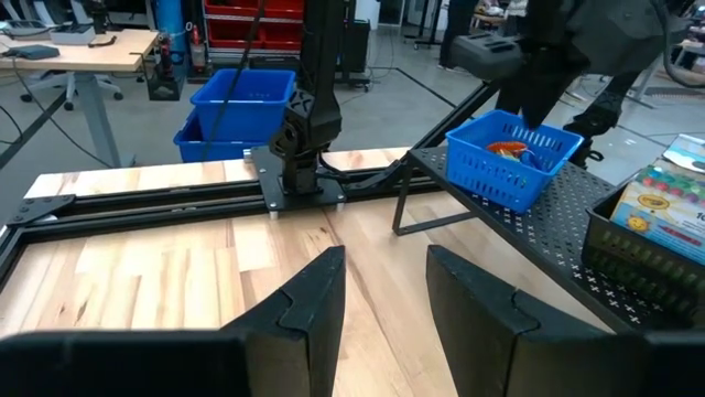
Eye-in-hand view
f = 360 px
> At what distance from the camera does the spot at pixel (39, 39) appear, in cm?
About 147.8 centimeters.
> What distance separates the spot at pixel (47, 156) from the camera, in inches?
About 86.9 inches.
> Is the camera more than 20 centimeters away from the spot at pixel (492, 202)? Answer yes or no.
Yes.
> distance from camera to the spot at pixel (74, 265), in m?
About 0.430 meters.
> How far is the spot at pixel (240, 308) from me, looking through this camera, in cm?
About 40.3 centimeters.
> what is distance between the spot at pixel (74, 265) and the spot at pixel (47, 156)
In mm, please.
About 2406 millimeters.
